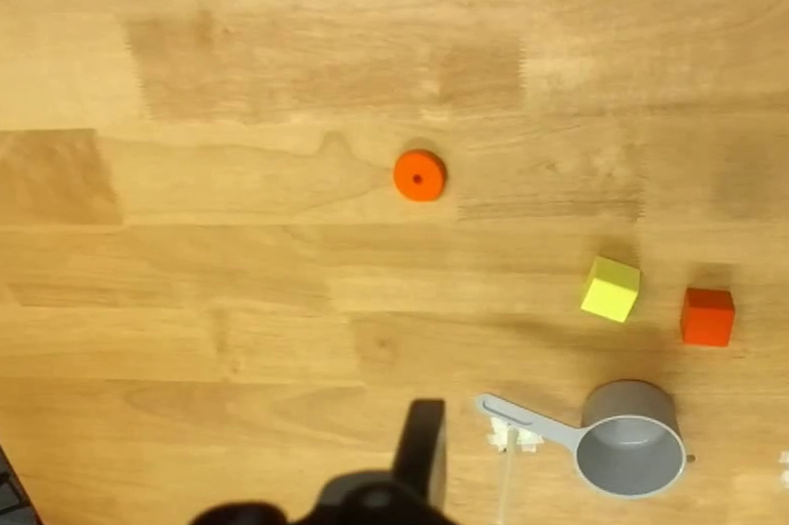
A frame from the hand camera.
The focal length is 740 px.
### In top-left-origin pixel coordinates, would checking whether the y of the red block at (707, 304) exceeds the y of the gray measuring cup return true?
No

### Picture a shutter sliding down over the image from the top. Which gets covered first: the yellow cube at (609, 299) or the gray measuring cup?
The yellow cube

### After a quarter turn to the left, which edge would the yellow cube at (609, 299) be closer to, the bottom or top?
Top

